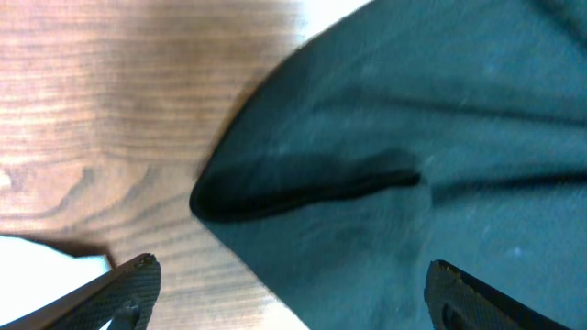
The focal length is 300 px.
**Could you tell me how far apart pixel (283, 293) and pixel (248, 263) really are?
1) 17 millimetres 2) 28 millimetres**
2)

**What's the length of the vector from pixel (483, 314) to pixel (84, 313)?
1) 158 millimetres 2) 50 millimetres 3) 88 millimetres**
3)

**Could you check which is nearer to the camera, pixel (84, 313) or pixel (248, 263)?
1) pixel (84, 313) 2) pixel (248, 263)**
1)

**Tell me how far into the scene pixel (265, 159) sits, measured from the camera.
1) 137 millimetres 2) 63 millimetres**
1)

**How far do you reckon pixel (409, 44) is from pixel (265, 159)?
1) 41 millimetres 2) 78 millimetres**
2)

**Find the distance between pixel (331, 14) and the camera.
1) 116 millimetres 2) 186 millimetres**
1)

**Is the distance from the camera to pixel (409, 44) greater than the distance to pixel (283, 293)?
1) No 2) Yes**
1)

